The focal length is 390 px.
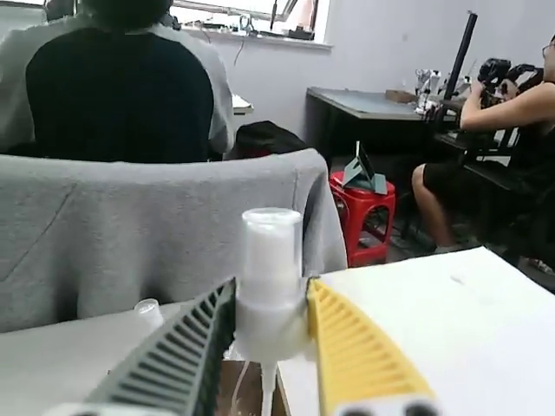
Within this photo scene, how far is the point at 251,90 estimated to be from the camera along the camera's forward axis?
2.170 m

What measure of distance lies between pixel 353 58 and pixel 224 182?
2.155 metres

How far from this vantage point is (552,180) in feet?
4.959

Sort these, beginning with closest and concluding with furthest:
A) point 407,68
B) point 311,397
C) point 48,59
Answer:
point 311,397
point 48,59
point 407,68

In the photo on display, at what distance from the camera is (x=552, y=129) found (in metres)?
1.532

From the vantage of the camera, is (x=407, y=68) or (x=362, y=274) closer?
(x=362, y=274)

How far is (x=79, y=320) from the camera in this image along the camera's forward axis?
0.474 meters

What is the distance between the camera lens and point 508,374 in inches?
18.61

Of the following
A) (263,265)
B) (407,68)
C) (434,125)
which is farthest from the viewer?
(407,68)

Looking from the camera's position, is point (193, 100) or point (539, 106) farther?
point (539, 106)

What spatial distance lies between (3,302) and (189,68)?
0.443m

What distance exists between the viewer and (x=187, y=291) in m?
0.496

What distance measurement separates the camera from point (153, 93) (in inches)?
25.24

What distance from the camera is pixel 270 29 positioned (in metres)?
2.100

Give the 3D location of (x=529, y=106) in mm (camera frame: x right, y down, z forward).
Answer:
(973, -401, 1516)

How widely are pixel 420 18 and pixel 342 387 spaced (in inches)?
107.65

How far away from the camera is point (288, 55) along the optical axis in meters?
2.178

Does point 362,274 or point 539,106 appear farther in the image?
point 539,106

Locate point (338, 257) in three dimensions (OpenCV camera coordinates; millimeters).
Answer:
(95, 75, 612)

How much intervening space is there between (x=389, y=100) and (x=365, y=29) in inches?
17.03

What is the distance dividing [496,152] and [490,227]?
39.7 centimetres

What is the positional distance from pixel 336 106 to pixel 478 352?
5.676 feet

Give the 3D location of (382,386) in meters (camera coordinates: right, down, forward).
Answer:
(0.022, 0.037, 0.082)
